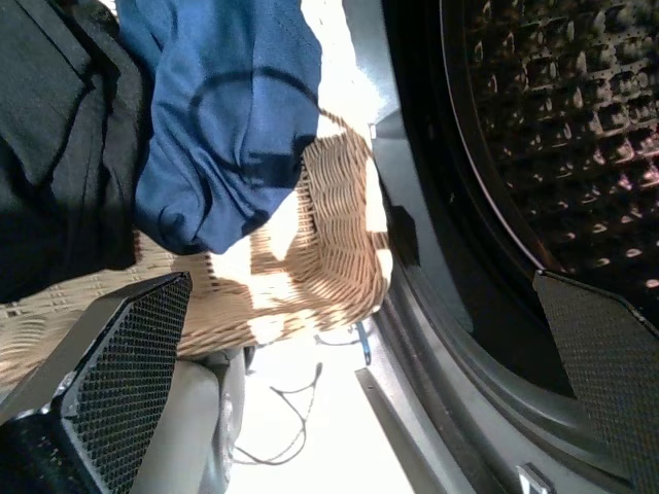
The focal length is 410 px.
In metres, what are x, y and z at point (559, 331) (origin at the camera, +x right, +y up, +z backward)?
(0.054, -0.020, -0.093)

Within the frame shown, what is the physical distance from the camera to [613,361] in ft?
0.251

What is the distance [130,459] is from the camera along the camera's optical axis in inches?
3.12

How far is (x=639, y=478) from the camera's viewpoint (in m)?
0.073

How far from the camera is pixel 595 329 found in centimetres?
8.1

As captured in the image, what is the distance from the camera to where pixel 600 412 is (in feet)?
0.265

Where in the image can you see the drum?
(556, 124)

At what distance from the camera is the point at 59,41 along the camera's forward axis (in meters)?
0.247

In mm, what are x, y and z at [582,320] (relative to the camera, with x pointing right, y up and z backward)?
(54, -16, -85)

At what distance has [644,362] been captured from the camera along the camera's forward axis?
0.072 meters

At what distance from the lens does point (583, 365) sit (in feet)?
0.281
